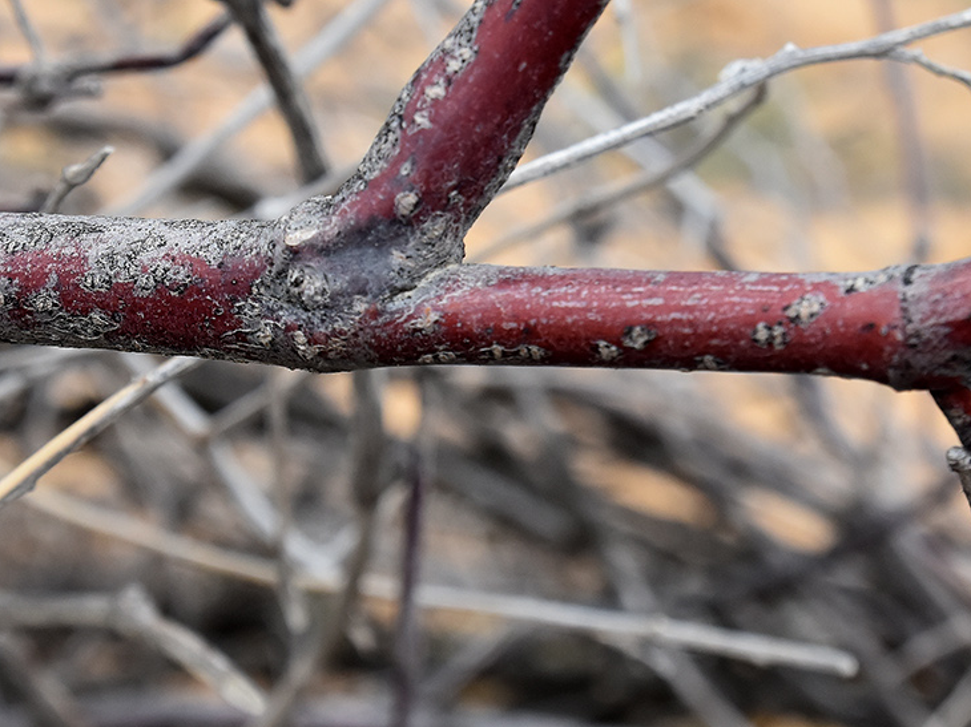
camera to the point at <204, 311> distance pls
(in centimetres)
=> 21.7 centimetres
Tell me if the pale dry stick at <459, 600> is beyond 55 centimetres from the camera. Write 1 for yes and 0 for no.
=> 0
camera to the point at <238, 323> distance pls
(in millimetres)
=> 216 millimetres
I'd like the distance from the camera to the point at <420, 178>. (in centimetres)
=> 21.2 centimetres
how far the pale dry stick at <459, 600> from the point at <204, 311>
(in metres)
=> 0.173 metres
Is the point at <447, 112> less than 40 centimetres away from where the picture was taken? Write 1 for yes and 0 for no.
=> 1
